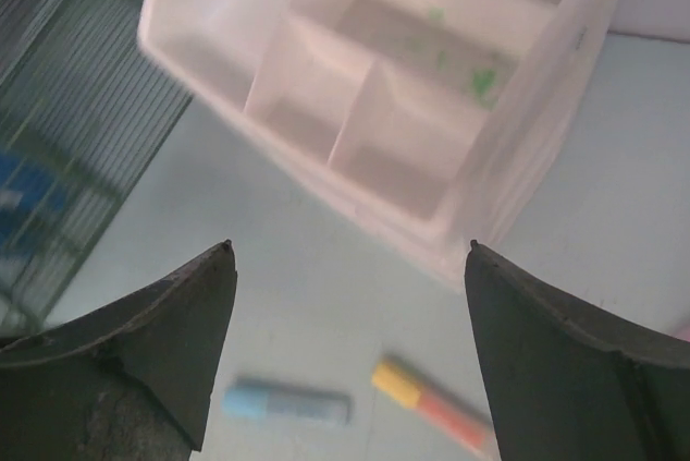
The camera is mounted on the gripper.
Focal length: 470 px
(1) After the wrist spins the camera half a turn around its viewing axis, where would the blue marker at (253,401) be relative to the orange marker at (413,395): right or left?
Solution: right
(2) Pushing the blue marker at (253,401) in a straight line until it touches the orange marker at (413,395): which way does the blue marker at (253,401) travel in the camera's view, right or left?
Solution: right
